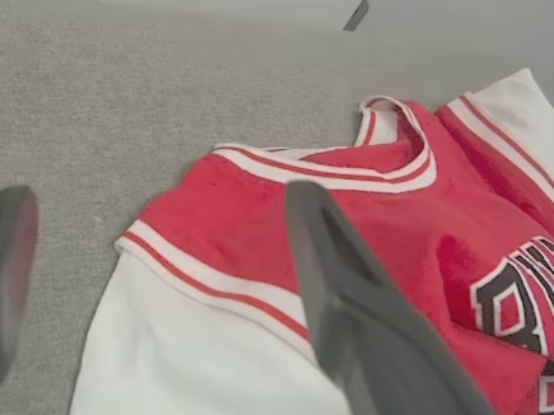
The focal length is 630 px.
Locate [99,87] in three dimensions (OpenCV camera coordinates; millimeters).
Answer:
(-90, -60, 307)

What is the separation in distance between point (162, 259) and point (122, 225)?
2.3 cm

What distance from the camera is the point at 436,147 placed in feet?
1.25

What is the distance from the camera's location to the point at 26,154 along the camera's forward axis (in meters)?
0.26

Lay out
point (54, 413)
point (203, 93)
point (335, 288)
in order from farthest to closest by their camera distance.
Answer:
point (203, 93), point (54, 413), point (335, 288)

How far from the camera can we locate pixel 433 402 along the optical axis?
0.07 metres

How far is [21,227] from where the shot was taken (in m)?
0.09

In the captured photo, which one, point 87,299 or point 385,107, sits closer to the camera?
point 87,299

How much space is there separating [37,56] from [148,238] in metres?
0.12

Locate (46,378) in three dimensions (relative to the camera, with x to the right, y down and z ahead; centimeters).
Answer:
(-7.8, 5.8, 21.4)

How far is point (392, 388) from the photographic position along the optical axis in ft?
0.24

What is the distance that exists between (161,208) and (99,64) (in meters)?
0.10

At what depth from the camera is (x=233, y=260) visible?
0.27m

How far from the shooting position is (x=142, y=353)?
232 mm

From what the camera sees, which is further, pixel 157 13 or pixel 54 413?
pixel 157 13

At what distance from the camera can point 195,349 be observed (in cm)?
24.2

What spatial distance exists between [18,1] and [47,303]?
0.627 ft

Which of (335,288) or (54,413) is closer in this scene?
(335,288)

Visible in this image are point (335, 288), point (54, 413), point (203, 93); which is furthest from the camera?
point (203, 93)

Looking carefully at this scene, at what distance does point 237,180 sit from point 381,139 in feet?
0.35

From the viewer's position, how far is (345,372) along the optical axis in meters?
0.08

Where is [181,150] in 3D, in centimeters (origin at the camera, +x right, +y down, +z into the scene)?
(-4.6, -2.7, 30.1)

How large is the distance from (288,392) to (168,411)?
47 millimetres
